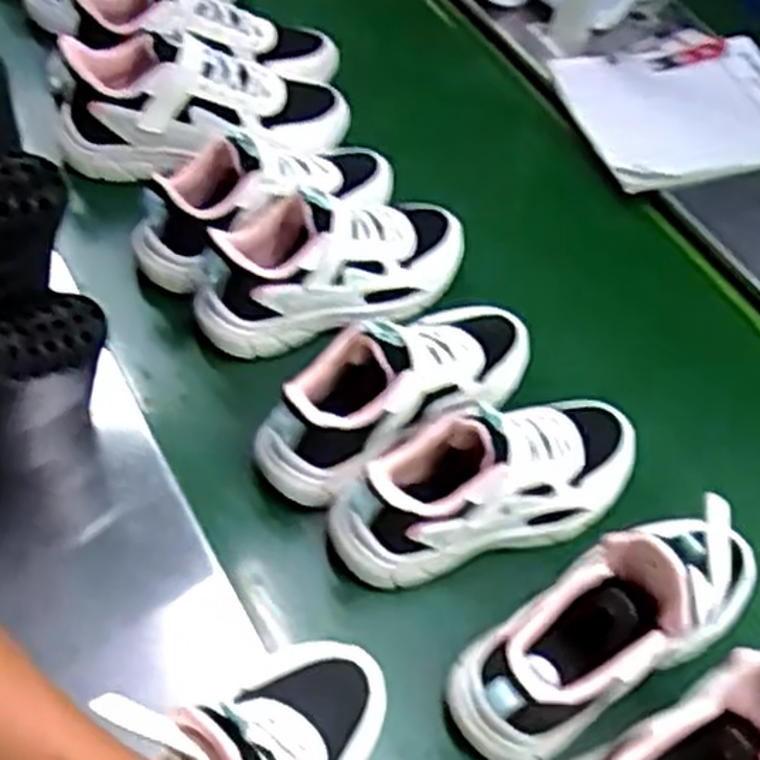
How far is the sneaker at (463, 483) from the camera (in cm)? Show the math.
Edges: (328, 532), (636, 439)
Actual size parallel to the image plane ≈ 23.8 cm
Size in the image = √((636 − 328)² + (532 − 439)²) = 322 px
Focal length ≈ 940 px
Distance = focal length × actual size ÷ size in the image = 940 × 23.8 ÷ 322 = 69.5 cm
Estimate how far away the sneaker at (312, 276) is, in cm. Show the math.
Edges: (192, 305), (463, 226)
Actual size parallel to the image plane ≈ 24.2 cm
Size in the image = √((463 − 192)² + (305 − 226)²) = 282 px
Distance = focal length × actual size ÷ size in the image = 940 × 24.2 ÷ 282 = 80.7 cm
